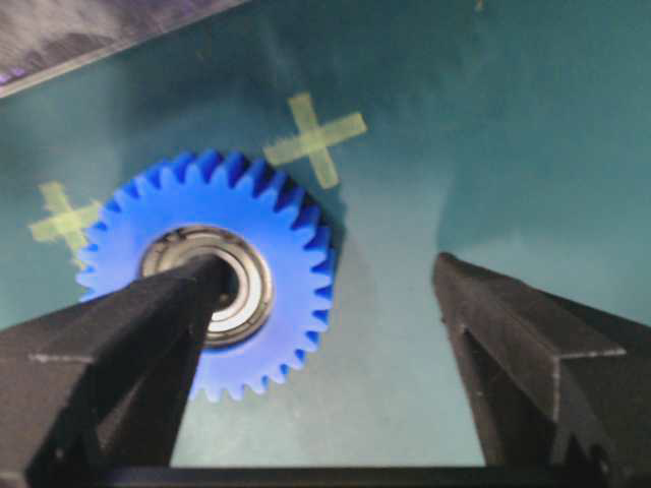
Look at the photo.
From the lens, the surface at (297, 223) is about 16.3 cm away.
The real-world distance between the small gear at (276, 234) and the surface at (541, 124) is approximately 7.2 cm.
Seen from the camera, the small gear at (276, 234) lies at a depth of 15.9 cm.
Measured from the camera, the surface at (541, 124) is 16.5 cm away.
